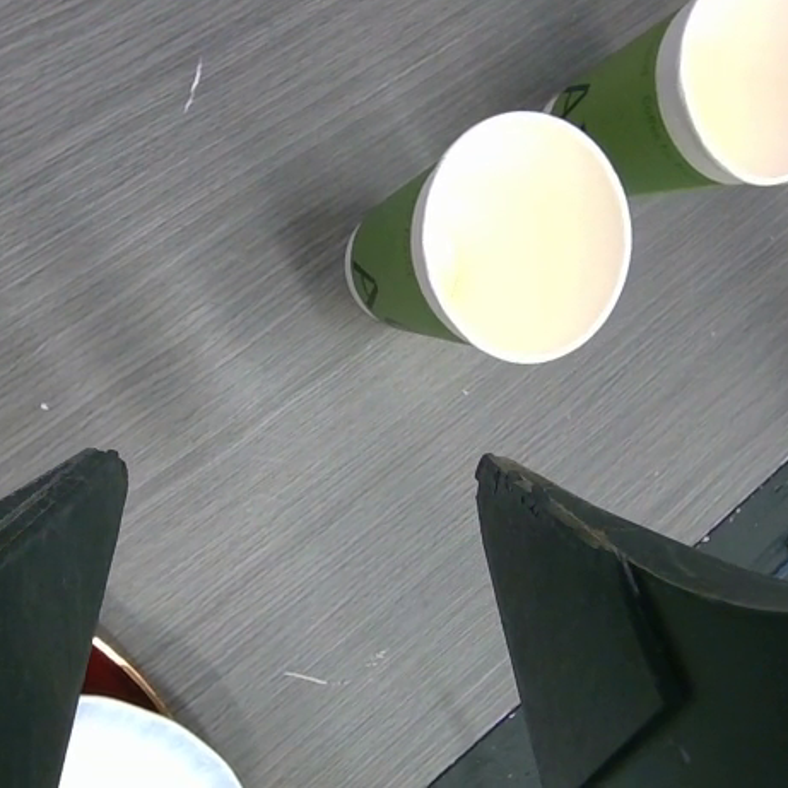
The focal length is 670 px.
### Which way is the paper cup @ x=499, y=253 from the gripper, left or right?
Right.

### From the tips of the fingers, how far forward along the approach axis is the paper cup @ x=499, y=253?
6.2 in.

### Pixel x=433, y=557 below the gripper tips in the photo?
Yes.

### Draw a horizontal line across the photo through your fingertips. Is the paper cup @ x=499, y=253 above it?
Yes.

